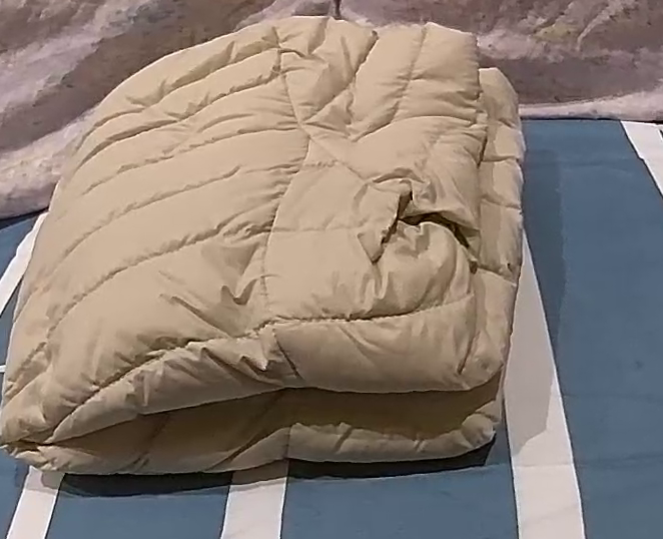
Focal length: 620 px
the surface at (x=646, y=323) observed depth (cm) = 29
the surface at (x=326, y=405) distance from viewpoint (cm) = 25
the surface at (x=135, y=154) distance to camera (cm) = 35
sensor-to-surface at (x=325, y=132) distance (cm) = 33
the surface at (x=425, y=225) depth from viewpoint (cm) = 27
